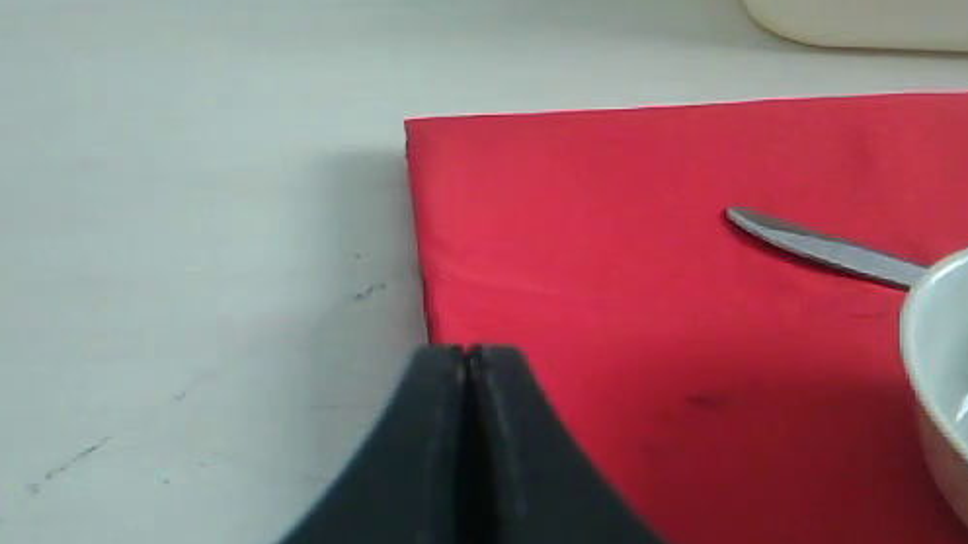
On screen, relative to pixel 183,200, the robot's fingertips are lower.
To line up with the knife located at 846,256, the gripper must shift right.
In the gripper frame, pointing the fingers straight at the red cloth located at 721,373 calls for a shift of 85 mm to the right and 109 mm down.
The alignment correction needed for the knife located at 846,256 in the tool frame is 142 mm to the right and 89 mm down.
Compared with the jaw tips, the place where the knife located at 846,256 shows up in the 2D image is higher.
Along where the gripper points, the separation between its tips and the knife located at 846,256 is 226 mm.
